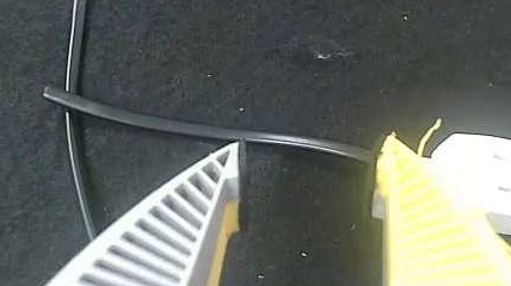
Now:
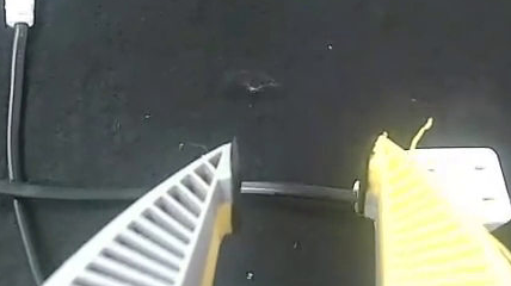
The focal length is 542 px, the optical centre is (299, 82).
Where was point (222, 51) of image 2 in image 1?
[291, 12]
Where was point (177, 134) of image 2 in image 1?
[238, 97]
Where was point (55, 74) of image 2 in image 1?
[117, 21]
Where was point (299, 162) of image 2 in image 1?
[363, 141]
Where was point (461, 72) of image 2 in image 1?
out of view
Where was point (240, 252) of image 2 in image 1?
[296, 230]
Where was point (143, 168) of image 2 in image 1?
[202, 131]
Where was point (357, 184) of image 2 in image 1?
hidden
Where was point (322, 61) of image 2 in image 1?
[397, 33]
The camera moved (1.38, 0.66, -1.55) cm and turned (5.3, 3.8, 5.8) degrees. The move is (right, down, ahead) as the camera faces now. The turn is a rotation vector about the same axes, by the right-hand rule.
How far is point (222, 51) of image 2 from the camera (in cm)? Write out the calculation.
In image 1: (291, 12)
Lens distortion: small
With the camera's turn undone = (291, 12) rotated by (-5.3, -3.8, -5.8) degrees = (251, 65)
Parallax in x = 251 - 222 = 29 px
Pixels from centre = 251 - 299 = -48 px
Depth = (focal length × move right - pixels from centre × move ahead) / parallax = (542 × 1.38 - (-48) × (-1.55)) / 29 = (747.96 - 74.4) / 29 = 673.56 / 29 = 23.2 cm
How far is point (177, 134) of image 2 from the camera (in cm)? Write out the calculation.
In image 1: (238, 97)
Lens distortion: small
With the camera's turn undone = (238, 97) rotated by (-5.3, -3.8, -5.8) degrees = (205, 156)
Parallax in x = 205 - 177 = 28 px
Pixels from centre = 205 - 299 = -94 px
Depth = (focal length × move right - pixels from centre × move ahead) / parallax = (542 × 1.38 - (-94) × (-1.55)) / 28 = (747.96 - 145.7) / 28 = 602.26 / 28 = 21.5 cm
